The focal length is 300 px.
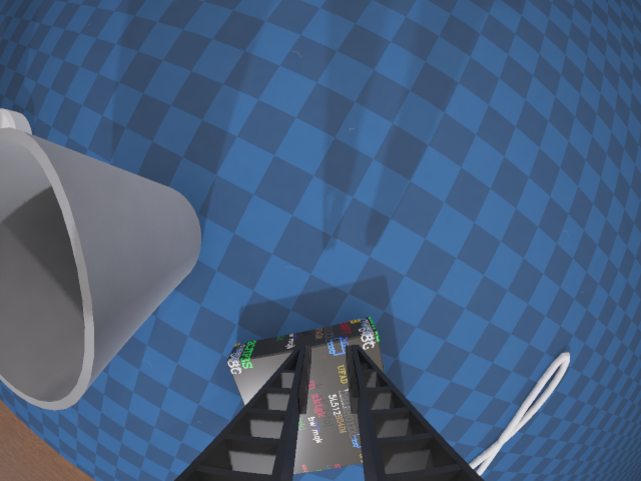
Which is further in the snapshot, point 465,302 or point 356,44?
point 465,302

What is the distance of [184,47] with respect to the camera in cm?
14.4

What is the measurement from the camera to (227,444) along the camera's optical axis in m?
0.06

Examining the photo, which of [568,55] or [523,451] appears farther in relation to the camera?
[523,451]

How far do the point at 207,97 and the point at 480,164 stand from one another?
16.0 centimetres

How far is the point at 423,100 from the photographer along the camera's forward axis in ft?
0.50

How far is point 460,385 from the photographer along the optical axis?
0.17 m

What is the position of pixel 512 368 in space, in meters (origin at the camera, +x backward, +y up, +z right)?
(-0.176, -0.092, 0.138)

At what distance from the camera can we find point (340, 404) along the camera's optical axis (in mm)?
149

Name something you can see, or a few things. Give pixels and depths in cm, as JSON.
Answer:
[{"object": "cup", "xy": [111, 257], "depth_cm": 6.3}, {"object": "box", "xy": [328, 388], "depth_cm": 14.8}]

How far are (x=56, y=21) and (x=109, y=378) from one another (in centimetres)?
28.5

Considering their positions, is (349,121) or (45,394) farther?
(349,121)

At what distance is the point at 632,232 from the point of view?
168 mm

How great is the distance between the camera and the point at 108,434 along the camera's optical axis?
0.17 metres

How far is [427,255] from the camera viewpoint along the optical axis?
0.16 m

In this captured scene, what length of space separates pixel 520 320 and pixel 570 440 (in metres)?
0.20

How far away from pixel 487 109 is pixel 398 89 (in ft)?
0.19

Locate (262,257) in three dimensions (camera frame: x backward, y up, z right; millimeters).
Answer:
(-161, -9, -31)
